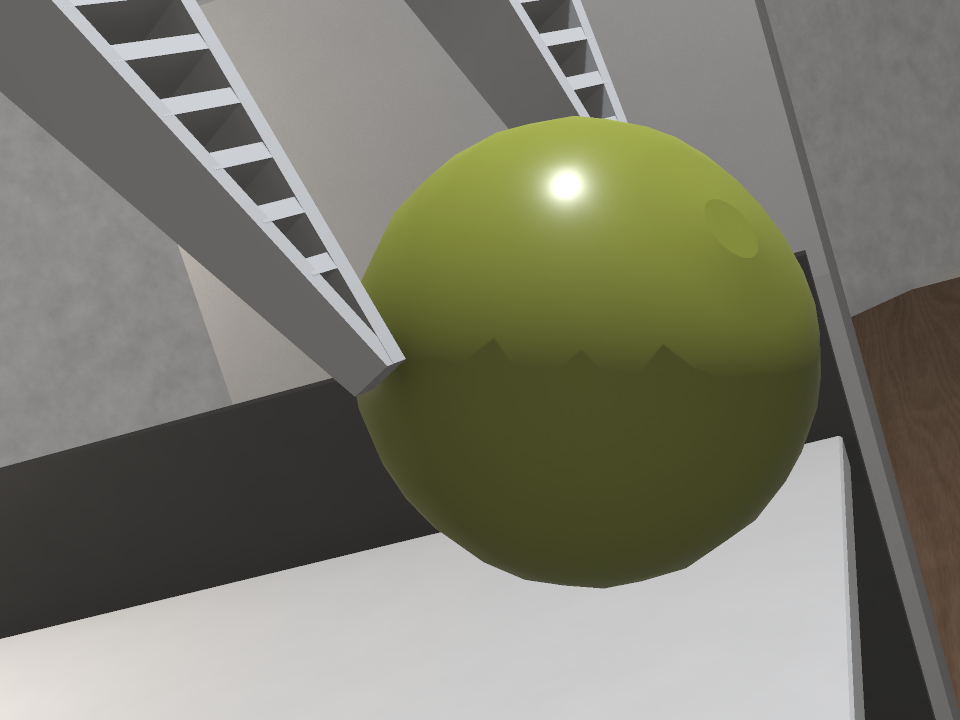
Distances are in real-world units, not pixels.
Next, the distance between pixel (946, 387) and pixel (37, 90). Answer in a sentence. The estimated distance from pixel (37, 90) to pixel (946, 387) is 349.1 cm.
How much distance separates the camera from pixel (946, 387)? Answer in a sentence. Pixel (946, 387) sits 360.2 cm from the camera.
How far apart are pixel (751, 577) and pixel (644, 211) in real space, point to point? Answer in a sentence. A straight line from pixel (751, 577) to pixel (644, 211) would be 84.5 cm long.
What's nearer the camera in this picture, pixel (644, 211) or pixel (751, 577)? Answer in a sentence. Between pixel (644, 211) and pixel (751, 577), the one more in the foreground is pixel (644, 211).
